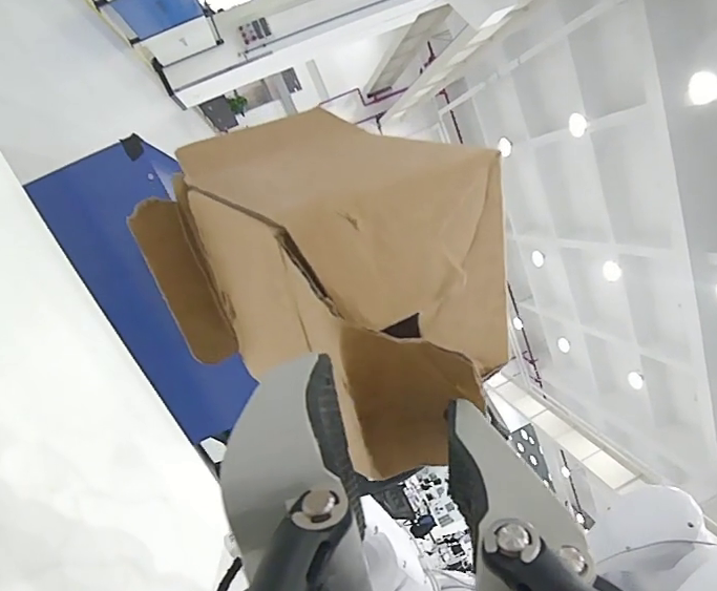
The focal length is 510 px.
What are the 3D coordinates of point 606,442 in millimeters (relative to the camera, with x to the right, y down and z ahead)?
(3312, 1907, 6137)

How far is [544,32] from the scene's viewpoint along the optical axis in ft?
17.451

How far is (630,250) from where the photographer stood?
15.940ft

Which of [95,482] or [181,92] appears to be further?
[181,92]

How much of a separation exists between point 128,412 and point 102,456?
10.1cm

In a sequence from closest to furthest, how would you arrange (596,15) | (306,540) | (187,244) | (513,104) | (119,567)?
(306,540), (187,244), (119,567), (596,15), (513,104)

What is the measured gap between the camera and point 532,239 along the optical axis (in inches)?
262.48

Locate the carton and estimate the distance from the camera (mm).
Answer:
(362, 251), 156 mm

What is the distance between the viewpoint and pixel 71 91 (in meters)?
3.519

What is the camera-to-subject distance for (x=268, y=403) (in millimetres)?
117

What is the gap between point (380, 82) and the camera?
764.8 cm

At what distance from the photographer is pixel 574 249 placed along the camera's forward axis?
19.193ft

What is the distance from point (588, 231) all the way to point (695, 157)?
1712 mm

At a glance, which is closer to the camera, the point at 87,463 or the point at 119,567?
the point at 119,567

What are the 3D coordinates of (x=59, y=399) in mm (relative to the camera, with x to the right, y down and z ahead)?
(-269, 94, 484)

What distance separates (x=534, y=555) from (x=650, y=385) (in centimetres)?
603.4

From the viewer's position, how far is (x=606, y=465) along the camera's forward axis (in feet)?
19.784

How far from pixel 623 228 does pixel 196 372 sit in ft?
16.788
